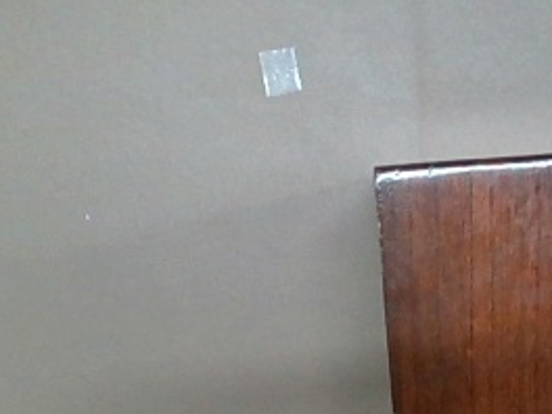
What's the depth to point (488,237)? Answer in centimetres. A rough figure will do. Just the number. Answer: 35
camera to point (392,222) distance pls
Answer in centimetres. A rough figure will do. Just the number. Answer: 36
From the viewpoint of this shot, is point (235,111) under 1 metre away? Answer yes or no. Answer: Yes.
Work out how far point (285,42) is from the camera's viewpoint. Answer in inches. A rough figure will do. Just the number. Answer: 23
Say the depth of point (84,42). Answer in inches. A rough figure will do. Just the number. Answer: 23
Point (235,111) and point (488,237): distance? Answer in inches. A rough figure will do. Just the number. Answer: 11
